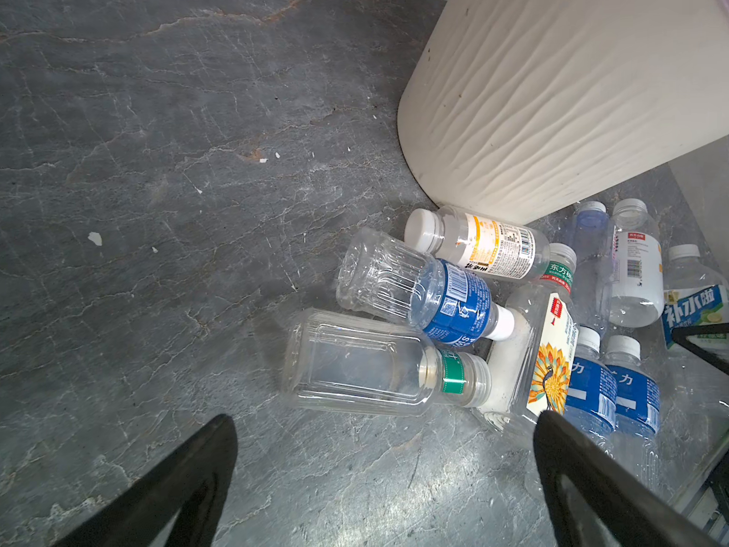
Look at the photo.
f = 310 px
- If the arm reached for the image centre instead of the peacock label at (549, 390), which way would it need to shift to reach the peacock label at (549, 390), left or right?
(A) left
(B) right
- (B)
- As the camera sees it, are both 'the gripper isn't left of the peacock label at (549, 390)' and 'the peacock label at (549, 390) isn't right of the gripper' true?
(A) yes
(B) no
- (B)
